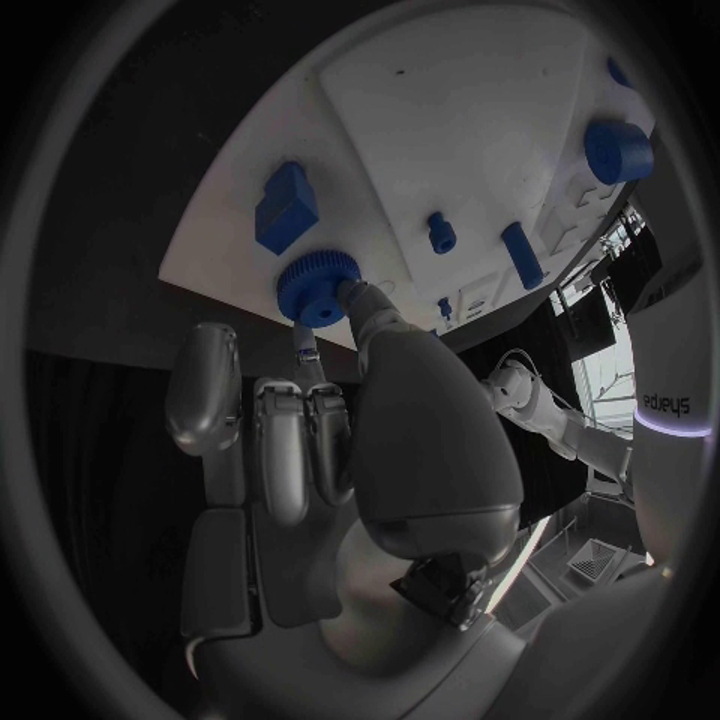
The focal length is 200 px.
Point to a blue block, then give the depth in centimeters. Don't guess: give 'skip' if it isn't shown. x=287, y=207, 5.7cm
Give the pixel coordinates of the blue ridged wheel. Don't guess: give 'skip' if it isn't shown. x=312, y=290
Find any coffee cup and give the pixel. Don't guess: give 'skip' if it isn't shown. skip
